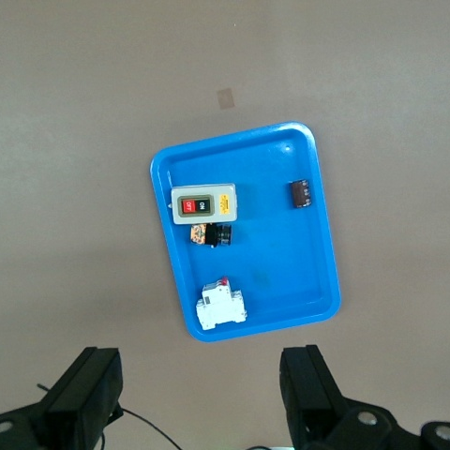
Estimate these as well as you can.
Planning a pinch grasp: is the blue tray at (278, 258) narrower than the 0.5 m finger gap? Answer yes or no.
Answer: yes
